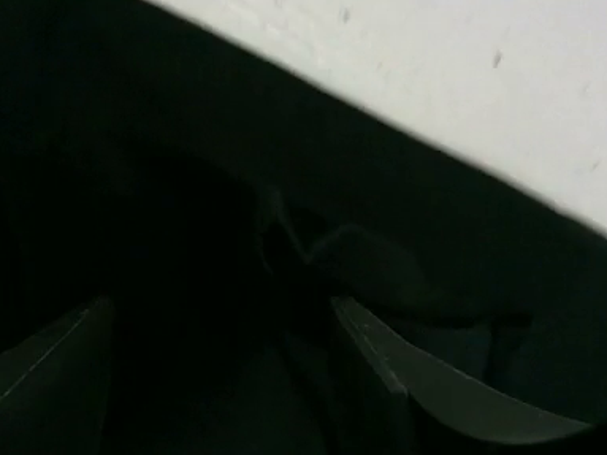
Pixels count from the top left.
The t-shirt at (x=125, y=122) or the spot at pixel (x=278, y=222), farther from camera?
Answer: the spot at pixel (x=278, y=222)
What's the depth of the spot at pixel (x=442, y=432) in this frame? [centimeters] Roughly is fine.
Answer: 7 cm
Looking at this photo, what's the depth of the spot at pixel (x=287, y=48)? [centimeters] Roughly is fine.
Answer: 18 cm
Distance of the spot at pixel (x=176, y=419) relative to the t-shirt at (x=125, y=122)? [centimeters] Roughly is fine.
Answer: 9 cm
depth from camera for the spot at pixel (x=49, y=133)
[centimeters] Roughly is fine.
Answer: 14 cm
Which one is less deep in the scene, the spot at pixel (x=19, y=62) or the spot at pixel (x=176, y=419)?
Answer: the spot at pixel (x=19, y=62)
